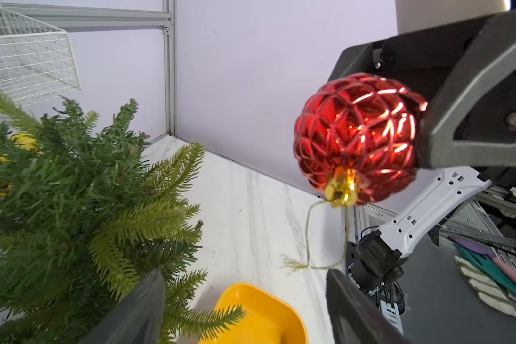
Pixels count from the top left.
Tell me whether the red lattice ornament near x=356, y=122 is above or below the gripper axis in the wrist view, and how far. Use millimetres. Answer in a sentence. To bring the jaws onto the red lattice ornament vertically in the wrist view, the gripper should travel 62 millimeters up.
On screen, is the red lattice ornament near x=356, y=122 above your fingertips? Yes.
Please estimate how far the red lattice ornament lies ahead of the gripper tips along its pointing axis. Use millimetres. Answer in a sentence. The forward distance from the fingertips along the tool axis to the red lattice ornament is 20 millimeters.
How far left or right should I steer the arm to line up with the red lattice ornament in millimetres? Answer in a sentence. The arm's lateral step to align the jaws with the red lattice ornament is 43 millimeters to the right.
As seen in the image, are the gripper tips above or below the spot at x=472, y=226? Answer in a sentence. The gripper tips appear below the spot at x=472, y=226 in the image.
